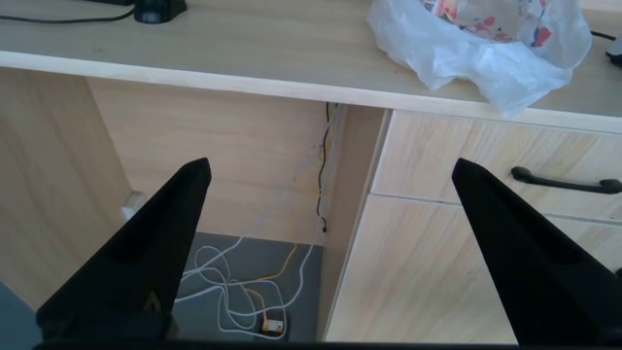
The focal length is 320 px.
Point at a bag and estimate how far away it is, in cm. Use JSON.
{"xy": [508, 44], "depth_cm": 32.5}
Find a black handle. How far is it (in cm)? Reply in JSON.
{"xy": [523, 176], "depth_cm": 40.1}
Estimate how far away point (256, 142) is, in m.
0.996
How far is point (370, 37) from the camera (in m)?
0.470
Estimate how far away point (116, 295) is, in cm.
7.1
